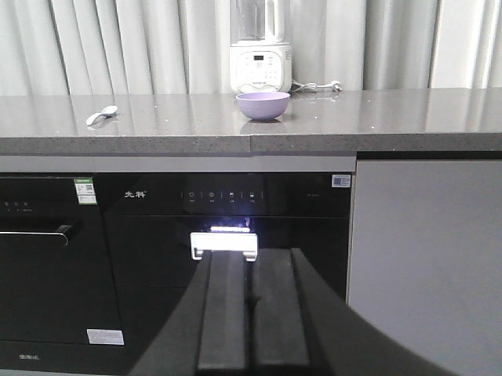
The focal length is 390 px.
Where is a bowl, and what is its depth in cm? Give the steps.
Location: (264, 106)
Edges: (238, 106), (287, 106)
Apparent size = 287 − 238 = 49 px
True size ≈ 11.8 cm
Distance from the camera = focal length × true size ÷ apparent size = 390 × 11.8 ÷ 49 = 93.9 cm
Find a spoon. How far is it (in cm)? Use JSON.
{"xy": [110, 110], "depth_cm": 108.0}
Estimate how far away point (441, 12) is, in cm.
130.3
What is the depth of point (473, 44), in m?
1.309
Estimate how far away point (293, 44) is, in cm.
138.3
